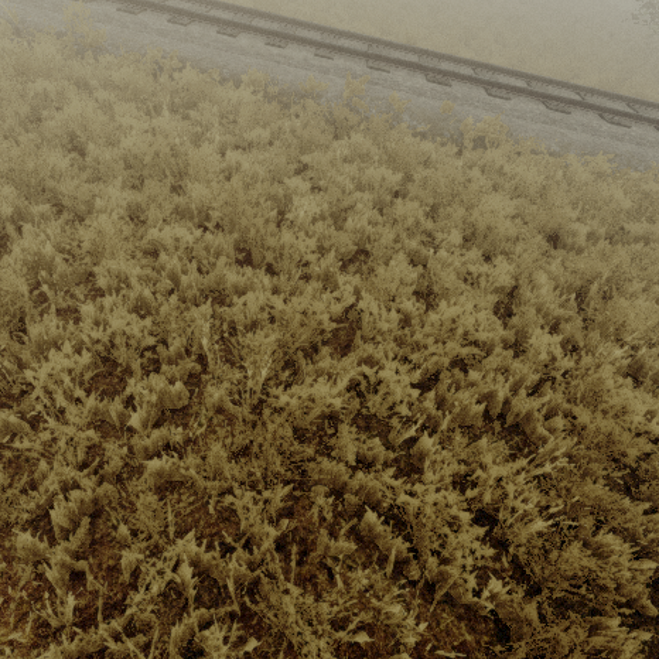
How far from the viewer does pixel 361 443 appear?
147 inches

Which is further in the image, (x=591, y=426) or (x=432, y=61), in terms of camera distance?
(x=432, y=61)

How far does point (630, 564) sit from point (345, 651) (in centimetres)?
205

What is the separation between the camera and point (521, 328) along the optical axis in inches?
209

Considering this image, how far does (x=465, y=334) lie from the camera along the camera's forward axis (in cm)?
505

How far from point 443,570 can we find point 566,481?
1180 millimetres

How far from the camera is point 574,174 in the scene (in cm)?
833

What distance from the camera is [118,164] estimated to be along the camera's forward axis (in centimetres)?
581

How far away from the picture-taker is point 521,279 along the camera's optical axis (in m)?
5.95

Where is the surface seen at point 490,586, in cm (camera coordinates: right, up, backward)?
(107, -171, -323)

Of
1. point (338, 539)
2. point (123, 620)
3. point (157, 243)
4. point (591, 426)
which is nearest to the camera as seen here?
point (123, 620)

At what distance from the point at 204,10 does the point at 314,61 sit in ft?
11.2

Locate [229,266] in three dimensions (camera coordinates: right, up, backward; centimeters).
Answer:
(-115, 73, -508)

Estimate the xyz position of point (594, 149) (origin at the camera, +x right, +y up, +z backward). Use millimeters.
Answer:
(5376, 3698, -9187)

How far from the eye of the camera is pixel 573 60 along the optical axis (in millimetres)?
15856

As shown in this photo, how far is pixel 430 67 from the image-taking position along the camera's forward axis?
9.85 meters

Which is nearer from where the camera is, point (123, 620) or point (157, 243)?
point (123, 620)

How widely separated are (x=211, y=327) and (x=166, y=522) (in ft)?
6.17

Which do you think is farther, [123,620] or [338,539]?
[338,539]

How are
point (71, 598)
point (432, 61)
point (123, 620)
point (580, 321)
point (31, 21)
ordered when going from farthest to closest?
point (432, 61), point (31, 21), point (580, 321), point (123, 620), point (71, 598)

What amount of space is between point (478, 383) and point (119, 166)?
16.1 ft

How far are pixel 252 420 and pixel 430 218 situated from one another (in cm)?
400

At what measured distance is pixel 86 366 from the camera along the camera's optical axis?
354 cm
